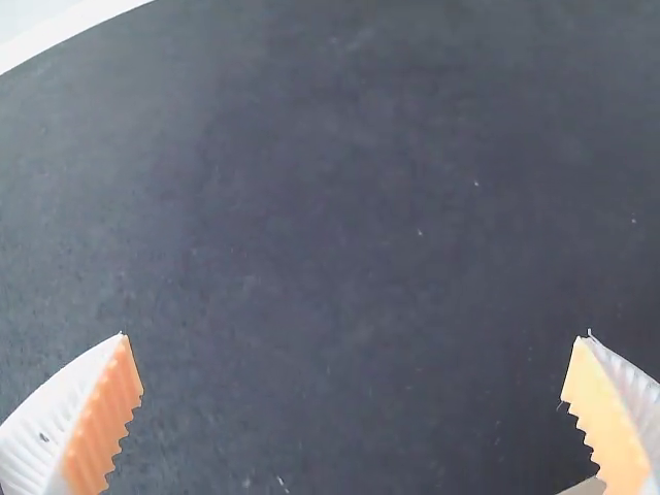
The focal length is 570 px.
> Pixel 356,423 or pixel 317,145, farther from camera?
pixel 317,145
> Pixel 442,143 or pixel 301,432, farther from camera?
pixel 442,143
> Pixel 351,102 or the dark mat @ 361,207, farther from camera?
pixel 351,102
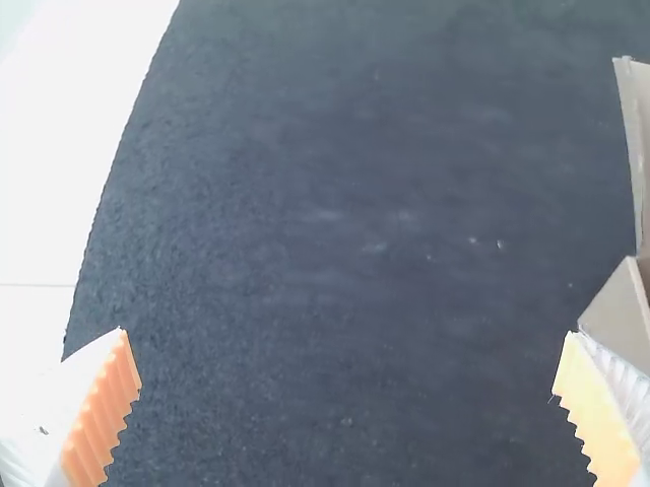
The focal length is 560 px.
> Pixel 443,446 or pixel 255,107, farther from camera?
pixel 255,107
> Pixel 429,111 or the box @ 635,275, farther from camera?
pixel 429,111
> Pixel 349,418 or pixel 223,72, farther from camera?
pixel 223,72
